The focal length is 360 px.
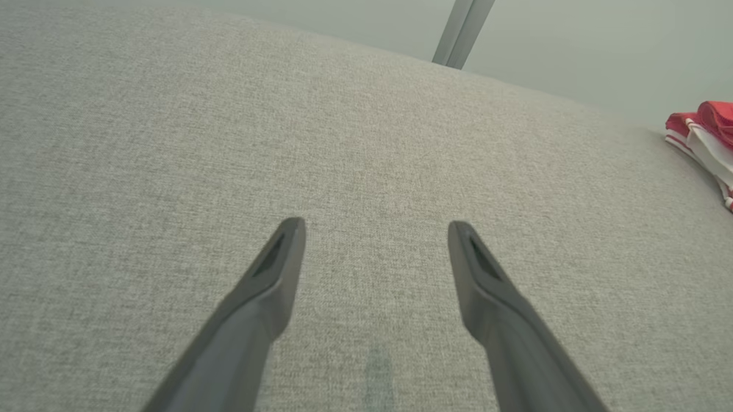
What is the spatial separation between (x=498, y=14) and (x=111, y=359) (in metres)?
0.67

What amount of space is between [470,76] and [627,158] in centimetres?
15.1

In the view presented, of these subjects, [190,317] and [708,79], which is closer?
[190,317]

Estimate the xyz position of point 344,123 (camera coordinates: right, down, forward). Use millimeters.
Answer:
(-13, -50, 221)

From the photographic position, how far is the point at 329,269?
0.15 m

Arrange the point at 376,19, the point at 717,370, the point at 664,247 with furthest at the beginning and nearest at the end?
1. the point at 376,19
2. the point at 664,247
3. the point at 717,370

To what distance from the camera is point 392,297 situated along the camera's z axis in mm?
149

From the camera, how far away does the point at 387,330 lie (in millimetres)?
140

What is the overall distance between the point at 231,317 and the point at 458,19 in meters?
0.64

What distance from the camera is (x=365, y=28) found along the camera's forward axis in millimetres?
590

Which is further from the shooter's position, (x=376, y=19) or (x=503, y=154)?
(x=376, y=19)

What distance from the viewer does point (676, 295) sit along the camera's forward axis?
201 mm

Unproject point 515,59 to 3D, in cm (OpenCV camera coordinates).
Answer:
(26.2, -26.0, 64.3)

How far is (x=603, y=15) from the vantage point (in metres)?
0.59

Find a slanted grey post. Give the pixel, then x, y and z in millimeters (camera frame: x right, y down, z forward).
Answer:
[471,10], at (168, -313, 582)

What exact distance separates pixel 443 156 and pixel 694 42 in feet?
2.37

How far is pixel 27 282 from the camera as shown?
0.378 ft

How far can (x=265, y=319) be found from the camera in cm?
8.0
